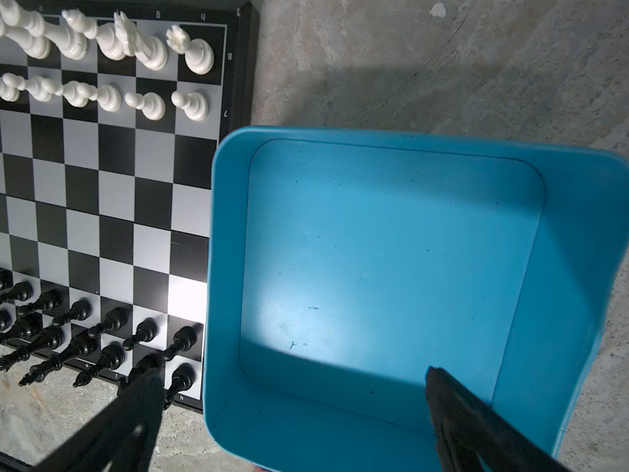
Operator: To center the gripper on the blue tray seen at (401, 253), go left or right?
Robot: Right for the blue tray seen at (401, 253).
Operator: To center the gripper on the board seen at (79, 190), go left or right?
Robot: Left for the board seen at (79, 190).
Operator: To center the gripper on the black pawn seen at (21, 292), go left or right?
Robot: Left for the black pawn seen at (21, 292).
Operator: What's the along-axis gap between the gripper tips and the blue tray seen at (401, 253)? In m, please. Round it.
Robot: Around 0.09 meters to go.
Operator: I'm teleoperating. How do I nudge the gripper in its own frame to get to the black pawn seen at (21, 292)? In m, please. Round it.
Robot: It's 0.23 meters to the left, 0.06 meters down and 0.12 meters forward.
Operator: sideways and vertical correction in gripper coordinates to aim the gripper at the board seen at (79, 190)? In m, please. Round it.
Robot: To line the gripper up with the board seen at (79, 190) in its own frame, it should move 0.16 meters to the left and 0.02 meters up.
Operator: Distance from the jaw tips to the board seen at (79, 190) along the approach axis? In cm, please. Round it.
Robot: I'd say 14 centimeters.
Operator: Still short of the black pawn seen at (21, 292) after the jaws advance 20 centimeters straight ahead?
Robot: No.
